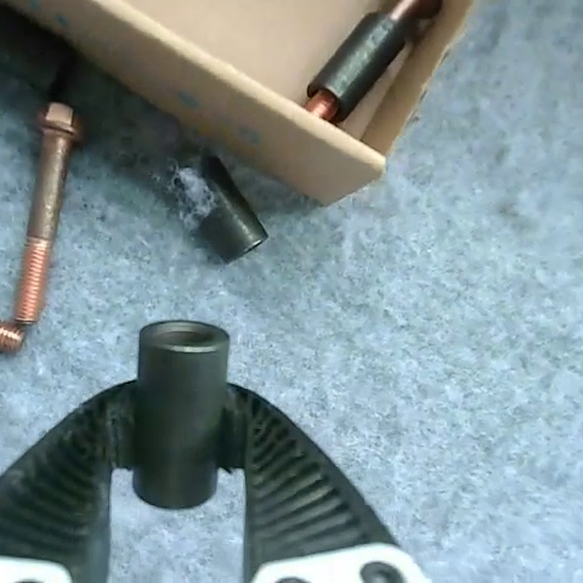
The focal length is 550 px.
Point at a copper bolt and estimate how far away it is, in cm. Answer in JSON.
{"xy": [57, 120], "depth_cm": 18.0}
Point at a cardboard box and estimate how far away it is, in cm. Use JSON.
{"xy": [157, 41], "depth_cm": 14.6}
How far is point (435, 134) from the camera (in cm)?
20.8
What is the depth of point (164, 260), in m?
0.197
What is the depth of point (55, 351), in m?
0.194
